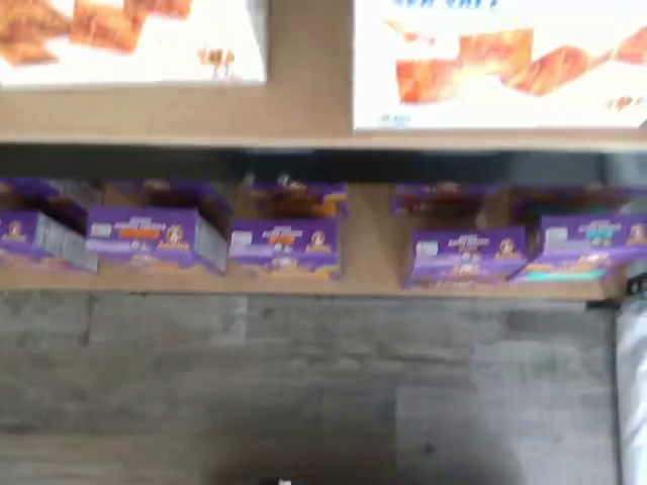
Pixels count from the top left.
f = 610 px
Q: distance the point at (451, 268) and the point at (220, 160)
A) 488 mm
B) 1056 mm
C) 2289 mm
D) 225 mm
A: A)
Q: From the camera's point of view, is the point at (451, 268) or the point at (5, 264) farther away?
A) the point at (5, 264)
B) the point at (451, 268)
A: A)
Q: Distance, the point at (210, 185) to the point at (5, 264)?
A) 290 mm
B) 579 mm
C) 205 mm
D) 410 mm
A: D)
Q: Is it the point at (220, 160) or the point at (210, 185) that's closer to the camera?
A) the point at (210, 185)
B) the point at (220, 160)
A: B)
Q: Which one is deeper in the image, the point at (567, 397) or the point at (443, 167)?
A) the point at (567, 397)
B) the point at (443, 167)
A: A)
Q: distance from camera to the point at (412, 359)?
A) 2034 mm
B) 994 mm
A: B)
